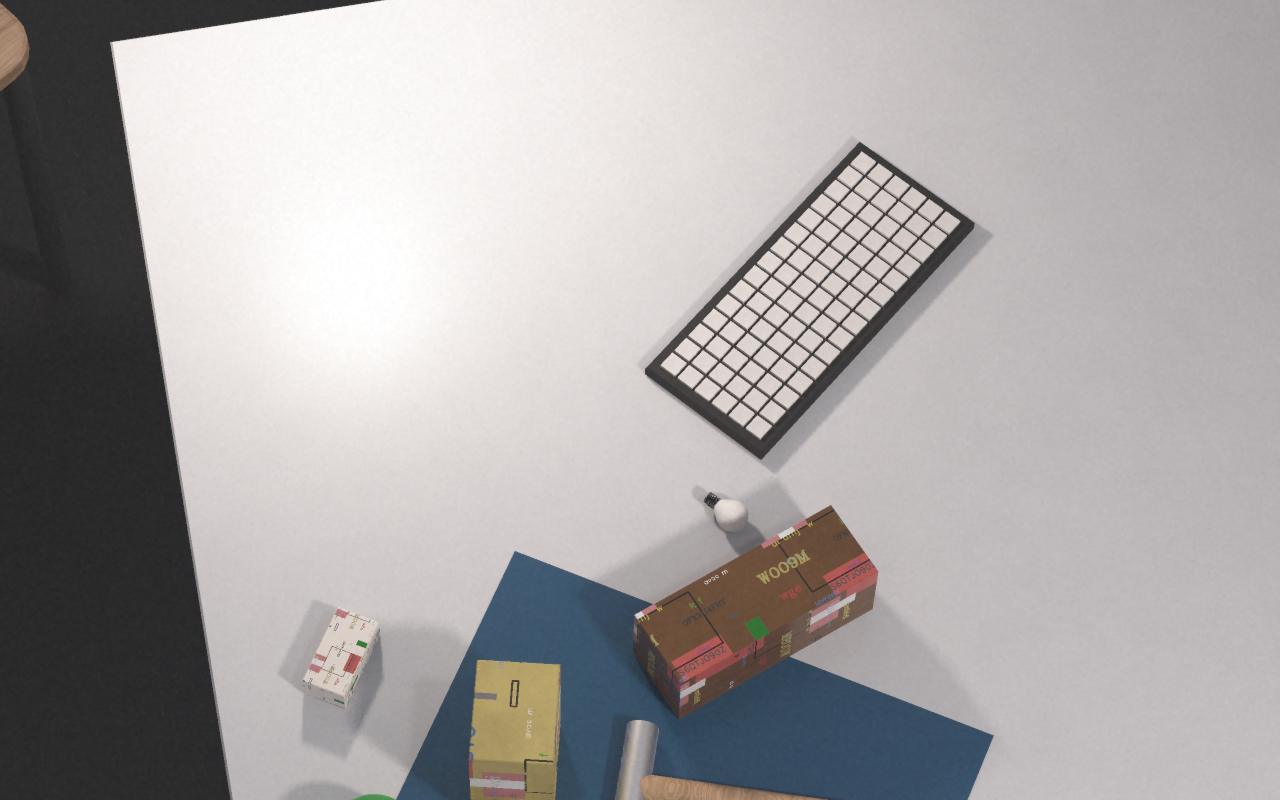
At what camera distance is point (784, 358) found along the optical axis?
361.9cm

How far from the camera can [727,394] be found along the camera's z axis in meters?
3.598

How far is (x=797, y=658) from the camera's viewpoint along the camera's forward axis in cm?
350.3

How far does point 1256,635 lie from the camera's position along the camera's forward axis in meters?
3.519

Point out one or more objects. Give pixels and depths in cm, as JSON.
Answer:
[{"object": "bulb", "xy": [728, 512], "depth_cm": 353.5}]

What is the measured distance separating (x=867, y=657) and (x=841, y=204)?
432 mm

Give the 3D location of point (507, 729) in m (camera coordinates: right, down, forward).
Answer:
(-0.106, 0.264, 3.332)

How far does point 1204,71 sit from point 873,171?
327 mm

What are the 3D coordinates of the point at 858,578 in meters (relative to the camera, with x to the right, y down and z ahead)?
(0.181, 0.148, 3.453)

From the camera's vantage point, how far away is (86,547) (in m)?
4.274

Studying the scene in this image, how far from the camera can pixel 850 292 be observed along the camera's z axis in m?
3.647

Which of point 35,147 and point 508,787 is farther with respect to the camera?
point 35,147

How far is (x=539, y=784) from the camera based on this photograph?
132.23 inches

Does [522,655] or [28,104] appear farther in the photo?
[28,104]

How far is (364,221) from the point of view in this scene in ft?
12.111

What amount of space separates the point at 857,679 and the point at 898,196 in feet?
1.517

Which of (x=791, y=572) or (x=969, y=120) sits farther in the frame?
(x=969, y=120)

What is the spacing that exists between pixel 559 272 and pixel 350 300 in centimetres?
18.6
